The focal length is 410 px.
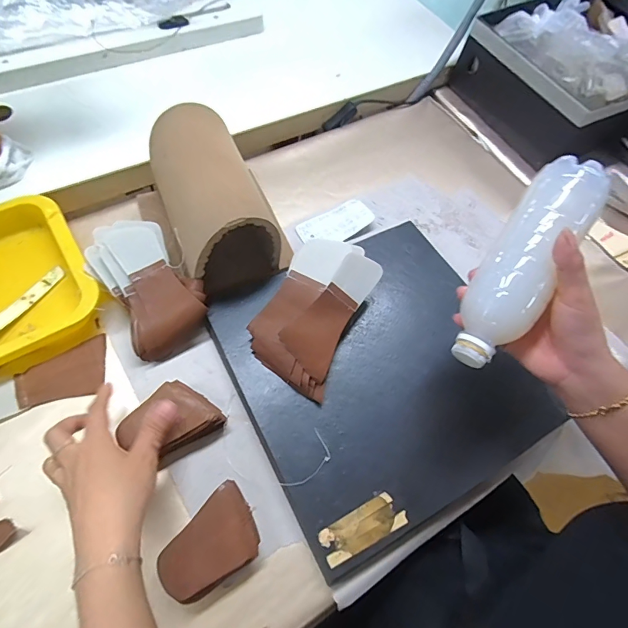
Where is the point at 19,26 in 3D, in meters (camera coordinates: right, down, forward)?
(-0.417, -0.407, 0.576)

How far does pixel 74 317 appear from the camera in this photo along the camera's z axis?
430mm

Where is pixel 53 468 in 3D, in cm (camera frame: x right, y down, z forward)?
(-21.9, 13.0, 34.2)

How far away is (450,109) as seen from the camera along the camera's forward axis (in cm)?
69.8

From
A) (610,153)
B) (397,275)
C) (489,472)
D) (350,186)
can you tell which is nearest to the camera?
(489,472)

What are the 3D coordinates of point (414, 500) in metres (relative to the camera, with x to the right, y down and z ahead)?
(0.095, 0.177, 0.387)

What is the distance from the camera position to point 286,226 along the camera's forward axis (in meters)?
0.55

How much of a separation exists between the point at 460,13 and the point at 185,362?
0.96 m

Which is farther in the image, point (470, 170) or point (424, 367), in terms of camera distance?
point (470, 170)

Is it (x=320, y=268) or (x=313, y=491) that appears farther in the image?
(x=320, y=268)

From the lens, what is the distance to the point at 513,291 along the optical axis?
32.3cm

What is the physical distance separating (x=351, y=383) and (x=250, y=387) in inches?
4.24

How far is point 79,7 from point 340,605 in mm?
840

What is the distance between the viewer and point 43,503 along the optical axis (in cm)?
38.4

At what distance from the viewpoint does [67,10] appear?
0.60m

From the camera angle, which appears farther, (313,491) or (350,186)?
(350,186)

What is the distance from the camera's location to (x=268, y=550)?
0.38 metres

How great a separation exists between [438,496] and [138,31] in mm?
756

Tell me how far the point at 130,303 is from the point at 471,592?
0.43m

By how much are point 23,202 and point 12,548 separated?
0.37 m

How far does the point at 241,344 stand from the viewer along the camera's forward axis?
17.67 inches

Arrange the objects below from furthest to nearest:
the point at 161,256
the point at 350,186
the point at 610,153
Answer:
the point at 610,153, the point at 350,186, the point at 161,256

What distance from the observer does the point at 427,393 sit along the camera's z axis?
446 mm
